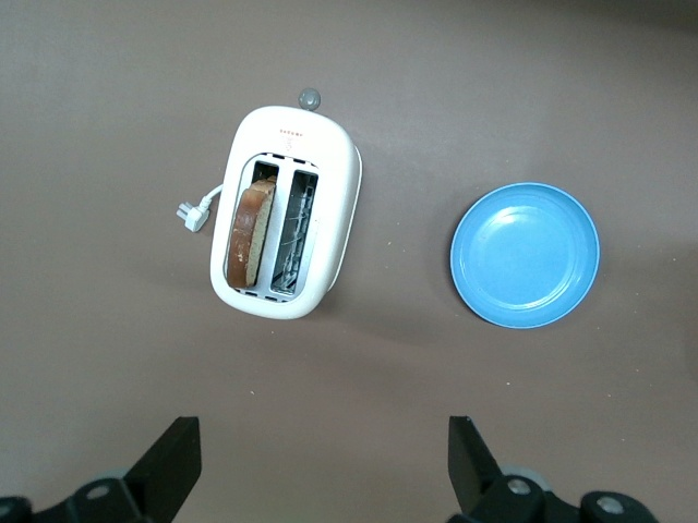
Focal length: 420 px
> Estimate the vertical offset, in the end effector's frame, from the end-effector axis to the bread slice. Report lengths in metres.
Up by 0.092 m
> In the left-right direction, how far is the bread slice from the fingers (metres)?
Left by 0.079 m
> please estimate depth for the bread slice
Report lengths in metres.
Approx. 0.381 m
